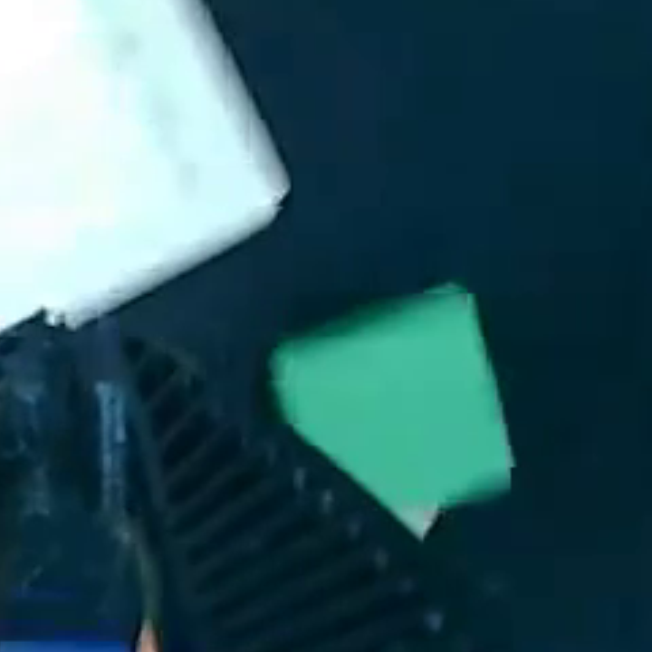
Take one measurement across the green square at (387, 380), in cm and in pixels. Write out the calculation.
Actual span ≈ 4.0 cm
Edges: (357, 309), (442, 512)
Span in pixels = √((442 − 357)² + (512 − 309)²) = 220 px
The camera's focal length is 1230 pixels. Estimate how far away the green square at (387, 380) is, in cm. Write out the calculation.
Distance = focal length × actual span / span in pixels = 1230 × 4.0 / 220 = 22.4 cm
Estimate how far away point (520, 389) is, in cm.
23.0
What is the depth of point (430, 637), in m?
0.09
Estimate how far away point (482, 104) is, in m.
0.21
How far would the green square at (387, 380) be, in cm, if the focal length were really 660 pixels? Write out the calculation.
Distance = focal length × actual span / span in pixels = 660 × 4.0 / 220 = 12.0 cm
